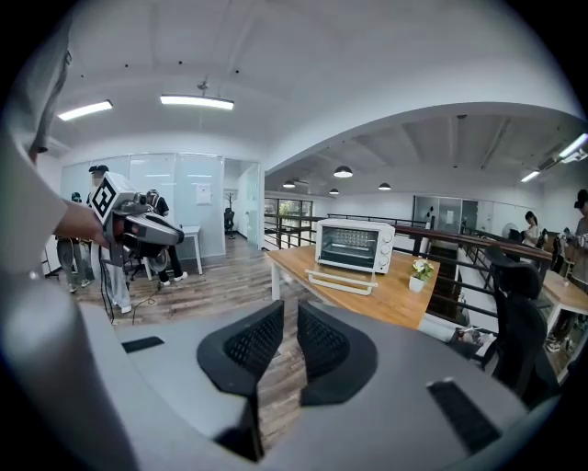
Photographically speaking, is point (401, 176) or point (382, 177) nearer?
point (401, 176)

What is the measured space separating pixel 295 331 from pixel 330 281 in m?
0.91

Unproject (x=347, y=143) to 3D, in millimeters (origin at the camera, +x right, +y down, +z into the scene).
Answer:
(1709, -2882, 3848)

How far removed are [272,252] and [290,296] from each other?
0.95 m

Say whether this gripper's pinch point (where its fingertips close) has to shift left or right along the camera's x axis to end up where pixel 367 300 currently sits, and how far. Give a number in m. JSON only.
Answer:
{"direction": "right", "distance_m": 0.305}

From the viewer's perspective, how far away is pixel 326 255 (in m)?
0.87

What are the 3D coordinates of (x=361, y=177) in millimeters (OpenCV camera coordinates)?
(3082, -2560, 5777)

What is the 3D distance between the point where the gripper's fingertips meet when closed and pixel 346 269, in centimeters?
77.1

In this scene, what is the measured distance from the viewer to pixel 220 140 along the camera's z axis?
9.091 ft

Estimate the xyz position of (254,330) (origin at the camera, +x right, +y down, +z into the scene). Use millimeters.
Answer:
(-24, 58, 71)

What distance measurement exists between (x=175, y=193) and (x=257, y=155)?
222.4cm

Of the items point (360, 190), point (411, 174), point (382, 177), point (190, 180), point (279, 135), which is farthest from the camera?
point (360, 190)

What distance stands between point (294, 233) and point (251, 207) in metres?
1.51

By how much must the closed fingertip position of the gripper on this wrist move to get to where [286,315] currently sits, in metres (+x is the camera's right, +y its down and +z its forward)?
(-0.085, 0.852, 1.284)

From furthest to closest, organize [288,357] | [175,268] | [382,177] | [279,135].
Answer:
[382,177] > [279,135] > [175,268] > [288,357]

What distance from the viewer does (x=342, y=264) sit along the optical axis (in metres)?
0.79

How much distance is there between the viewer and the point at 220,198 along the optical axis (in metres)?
3.06

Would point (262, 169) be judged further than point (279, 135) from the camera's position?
Yes

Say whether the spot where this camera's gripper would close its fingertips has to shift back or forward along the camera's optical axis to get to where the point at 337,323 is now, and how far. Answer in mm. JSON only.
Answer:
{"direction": "back", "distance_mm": 32}

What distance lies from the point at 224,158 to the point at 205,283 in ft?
9.26

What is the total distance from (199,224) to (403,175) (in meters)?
7.15

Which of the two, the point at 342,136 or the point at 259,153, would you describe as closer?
the point at 342,136

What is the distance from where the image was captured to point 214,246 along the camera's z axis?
311.6 centimetres

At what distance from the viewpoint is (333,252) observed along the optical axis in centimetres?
85.5

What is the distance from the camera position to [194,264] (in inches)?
98.83

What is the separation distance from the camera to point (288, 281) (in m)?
2.15

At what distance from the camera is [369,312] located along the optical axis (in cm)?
42.3
